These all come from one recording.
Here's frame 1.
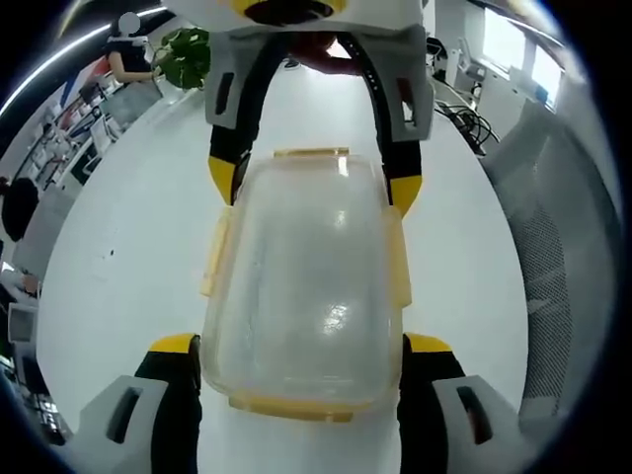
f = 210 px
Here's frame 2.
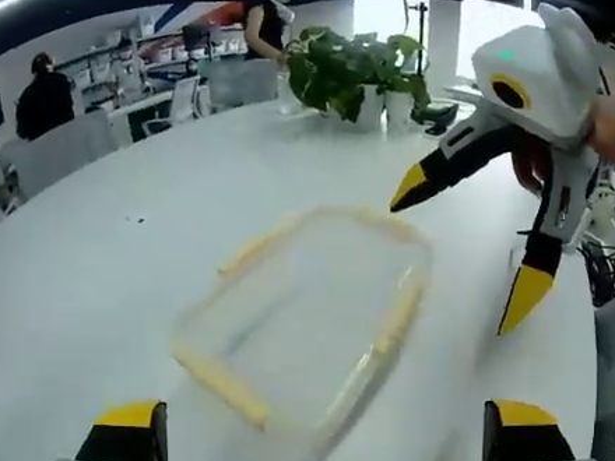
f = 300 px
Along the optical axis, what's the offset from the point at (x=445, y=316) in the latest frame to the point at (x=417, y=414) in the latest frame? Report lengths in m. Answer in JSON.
{"value_m": -0.071}
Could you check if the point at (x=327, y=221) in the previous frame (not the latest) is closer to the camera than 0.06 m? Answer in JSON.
{"value": false}
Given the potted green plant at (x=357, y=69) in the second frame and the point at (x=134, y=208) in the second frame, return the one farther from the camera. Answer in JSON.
{"value": "potted green plant at (x=357, y=69) in the second frame"}
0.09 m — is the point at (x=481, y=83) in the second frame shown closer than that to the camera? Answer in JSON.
{"value": false}
